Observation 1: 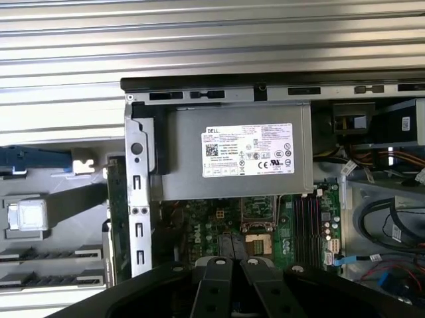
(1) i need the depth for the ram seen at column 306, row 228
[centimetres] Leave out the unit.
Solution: 36.4
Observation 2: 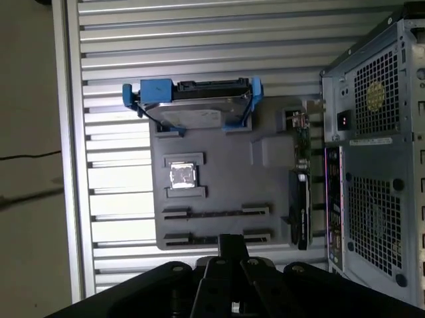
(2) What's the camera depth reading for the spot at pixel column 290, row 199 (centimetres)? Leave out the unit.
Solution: 33.2
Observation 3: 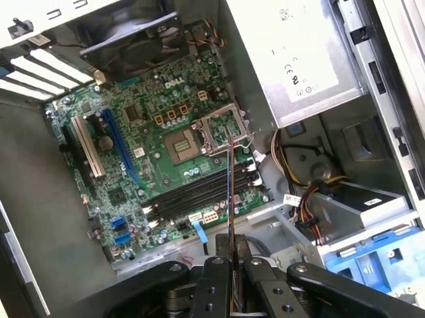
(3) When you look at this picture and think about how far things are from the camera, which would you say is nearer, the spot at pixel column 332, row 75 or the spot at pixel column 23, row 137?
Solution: spot at pixel column 332, row 75
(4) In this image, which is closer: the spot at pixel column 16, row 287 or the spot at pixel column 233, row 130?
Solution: spot at pixel column 16, row 287
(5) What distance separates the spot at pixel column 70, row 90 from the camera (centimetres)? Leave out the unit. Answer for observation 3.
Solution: 35.7
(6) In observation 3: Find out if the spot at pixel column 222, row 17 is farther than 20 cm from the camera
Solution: Yes.
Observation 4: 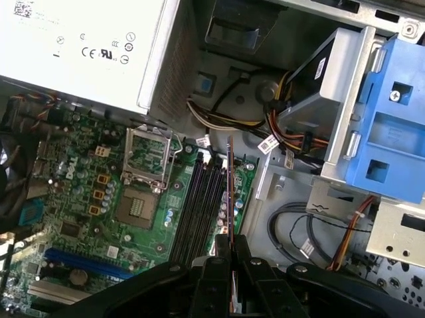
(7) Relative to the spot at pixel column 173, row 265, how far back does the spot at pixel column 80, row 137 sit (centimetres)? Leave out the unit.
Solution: 18.8
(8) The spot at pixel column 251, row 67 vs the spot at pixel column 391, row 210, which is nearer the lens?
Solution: spot at pixel column 391, row 210
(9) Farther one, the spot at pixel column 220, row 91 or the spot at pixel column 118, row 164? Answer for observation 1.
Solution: spot at pixel column 118, row 164
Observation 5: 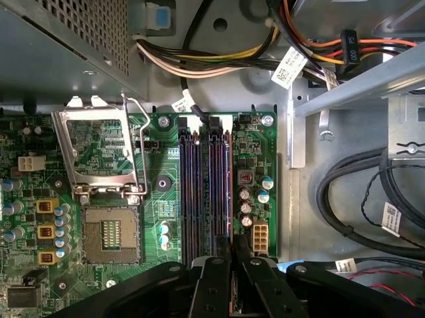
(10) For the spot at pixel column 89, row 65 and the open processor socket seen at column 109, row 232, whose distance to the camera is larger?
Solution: open processor socket seen at column 109, row 232
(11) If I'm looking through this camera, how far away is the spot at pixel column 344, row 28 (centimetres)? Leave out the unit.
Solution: 15.6
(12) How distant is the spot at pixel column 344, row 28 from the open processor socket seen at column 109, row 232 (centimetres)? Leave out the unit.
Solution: 20.4
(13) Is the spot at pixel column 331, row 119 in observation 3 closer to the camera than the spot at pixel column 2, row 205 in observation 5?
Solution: No.
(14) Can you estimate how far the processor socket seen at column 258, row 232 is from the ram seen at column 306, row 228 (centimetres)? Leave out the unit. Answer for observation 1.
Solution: 6.8
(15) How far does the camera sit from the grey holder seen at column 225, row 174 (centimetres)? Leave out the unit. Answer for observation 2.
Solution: 36.8
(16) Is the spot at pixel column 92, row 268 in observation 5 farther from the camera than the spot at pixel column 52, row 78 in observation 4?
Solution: Yes.
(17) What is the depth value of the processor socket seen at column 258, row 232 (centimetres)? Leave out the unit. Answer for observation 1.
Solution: 36.6
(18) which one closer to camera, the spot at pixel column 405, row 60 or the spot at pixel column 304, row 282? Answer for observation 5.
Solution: spot at pixel column 405, row 60
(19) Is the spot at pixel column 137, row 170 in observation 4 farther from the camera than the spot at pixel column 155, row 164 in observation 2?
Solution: No.
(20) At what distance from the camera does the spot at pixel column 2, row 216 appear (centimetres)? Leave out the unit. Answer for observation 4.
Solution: 22.9
